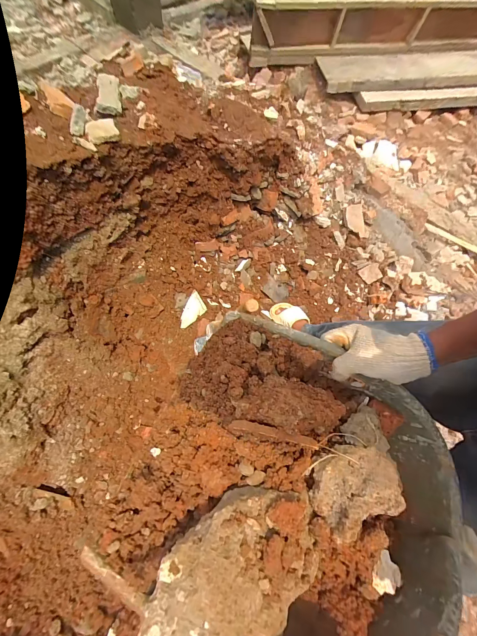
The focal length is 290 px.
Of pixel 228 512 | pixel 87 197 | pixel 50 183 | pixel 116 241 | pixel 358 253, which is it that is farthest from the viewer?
pixel 358 253

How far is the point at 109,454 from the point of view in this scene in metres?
1.078

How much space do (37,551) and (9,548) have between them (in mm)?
102

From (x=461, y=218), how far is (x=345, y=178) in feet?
3.212

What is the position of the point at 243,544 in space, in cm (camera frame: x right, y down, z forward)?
(0.4, 20.3, 25.9)

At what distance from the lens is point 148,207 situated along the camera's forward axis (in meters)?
1.060

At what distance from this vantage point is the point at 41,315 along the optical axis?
0.937 metres

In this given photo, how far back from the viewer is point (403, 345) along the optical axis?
0.369 metres

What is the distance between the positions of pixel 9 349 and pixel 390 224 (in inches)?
69.30

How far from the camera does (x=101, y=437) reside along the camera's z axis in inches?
43.20

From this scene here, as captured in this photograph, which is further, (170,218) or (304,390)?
(170,218)

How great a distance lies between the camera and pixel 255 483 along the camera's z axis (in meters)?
0.314

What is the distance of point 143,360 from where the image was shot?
45.17 inches

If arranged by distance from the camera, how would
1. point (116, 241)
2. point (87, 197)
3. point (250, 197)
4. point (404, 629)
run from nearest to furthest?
1. point (404, 629)
2. point (87, 197)
3. point (116, 241)
4. point (250, 197)

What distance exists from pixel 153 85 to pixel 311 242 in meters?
0.928

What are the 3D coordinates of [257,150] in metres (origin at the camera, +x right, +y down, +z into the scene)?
(0.074, -0.639, 1.098)

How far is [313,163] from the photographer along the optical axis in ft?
4.527

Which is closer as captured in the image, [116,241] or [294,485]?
[294,485]

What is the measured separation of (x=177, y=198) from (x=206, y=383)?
919 mm

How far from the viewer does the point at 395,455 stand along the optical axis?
454 millimetres

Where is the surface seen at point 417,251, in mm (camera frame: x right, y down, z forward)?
(922, -342, 1490)

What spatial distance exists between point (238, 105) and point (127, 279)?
0.773 metres

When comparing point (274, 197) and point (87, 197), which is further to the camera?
point (274, 197)
